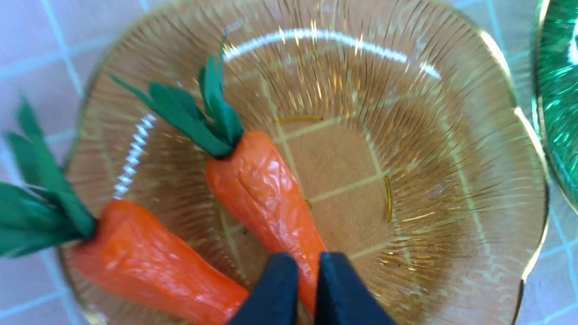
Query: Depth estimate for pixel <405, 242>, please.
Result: About 29.4 centimetres
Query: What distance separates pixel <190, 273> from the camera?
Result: About 23.7 centimetres
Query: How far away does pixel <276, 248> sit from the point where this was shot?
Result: About 24.4 centimetres
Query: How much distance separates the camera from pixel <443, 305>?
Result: About 29.0 centimetres
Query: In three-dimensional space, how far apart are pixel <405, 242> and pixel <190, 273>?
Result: About 12.8 centimetres
